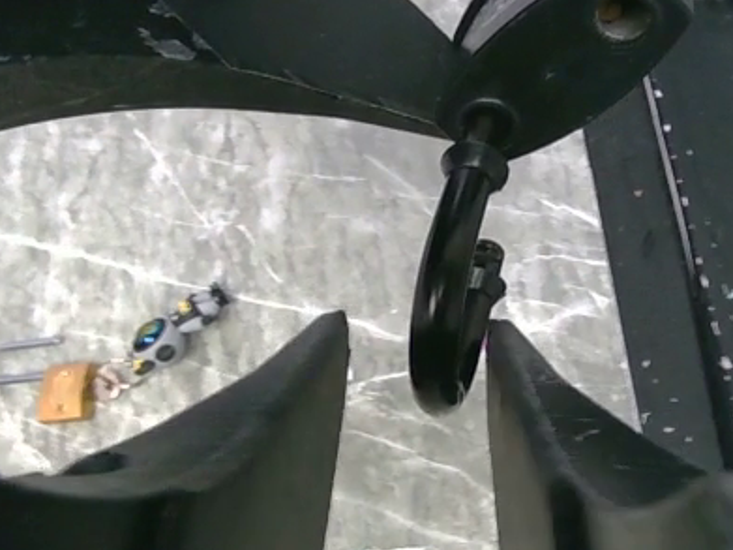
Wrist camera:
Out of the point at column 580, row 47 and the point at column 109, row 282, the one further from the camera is the point at column 109, row 282.
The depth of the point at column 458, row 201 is thirteen centimetres.
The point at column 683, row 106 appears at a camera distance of thirty-five centimetres.
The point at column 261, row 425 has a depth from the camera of nine centimetres.
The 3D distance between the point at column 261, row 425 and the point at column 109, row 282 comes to thirty-seven centimetres.
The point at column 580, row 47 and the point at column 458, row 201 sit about three centimetres from each other.
